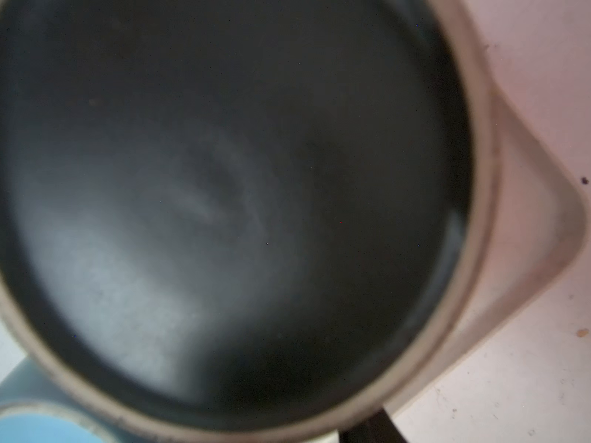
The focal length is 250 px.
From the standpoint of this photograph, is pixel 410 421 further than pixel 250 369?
Yes

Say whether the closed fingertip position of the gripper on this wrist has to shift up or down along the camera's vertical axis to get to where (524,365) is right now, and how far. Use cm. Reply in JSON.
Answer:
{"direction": "down", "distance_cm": 4.2}

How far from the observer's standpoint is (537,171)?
15.3 cm

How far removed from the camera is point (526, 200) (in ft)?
0.511

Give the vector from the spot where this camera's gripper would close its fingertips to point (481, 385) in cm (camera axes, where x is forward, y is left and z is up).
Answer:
(8.4, -13.4, -5.7)

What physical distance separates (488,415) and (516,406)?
0.064 ft

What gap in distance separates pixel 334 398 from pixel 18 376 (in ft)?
0.290

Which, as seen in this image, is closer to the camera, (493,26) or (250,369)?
(250,369)

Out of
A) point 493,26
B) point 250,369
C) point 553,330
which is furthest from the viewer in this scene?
point 553,330

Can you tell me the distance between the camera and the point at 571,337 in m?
0.173

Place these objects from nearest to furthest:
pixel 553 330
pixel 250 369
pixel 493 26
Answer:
pixel 250 369, pixel 493 26, pixel 553 330

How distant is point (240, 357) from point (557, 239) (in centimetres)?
20.5

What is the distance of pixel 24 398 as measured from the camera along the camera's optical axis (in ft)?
0.203

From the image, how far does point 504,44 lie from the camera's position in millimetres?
145

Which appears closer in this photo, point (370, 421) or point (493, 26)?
point (370, 421)

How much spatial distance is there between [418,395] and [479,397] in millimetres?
46

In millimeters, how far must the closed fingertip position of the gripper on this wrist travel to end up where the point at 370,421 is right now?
41

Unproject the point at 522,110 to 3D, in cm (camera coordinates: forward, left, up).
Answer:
(15.0, -13.2, 6.1)

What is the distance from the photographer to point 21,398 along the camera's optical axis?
0.203 ft

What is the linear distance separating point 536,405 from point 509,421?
0.81 inches

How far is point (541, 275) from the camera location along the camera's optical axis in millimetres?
160

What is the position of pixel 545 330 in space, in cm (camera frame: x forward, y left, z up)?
(17.2, -16.7, -6.8)

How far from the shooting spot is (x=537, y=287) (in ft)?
0.524

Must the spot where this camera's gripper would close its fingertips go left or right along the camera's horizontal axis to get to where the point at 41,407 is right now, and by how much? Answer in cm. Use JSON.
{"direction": "left", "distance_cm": 6.0}

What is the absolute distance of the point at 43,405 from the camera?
61 millimetres

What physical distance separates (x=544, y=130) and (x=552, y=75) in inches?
1.13

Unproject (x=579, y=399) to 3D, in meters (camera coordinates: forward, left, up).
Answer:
(0.180, -0.197, -0.116)
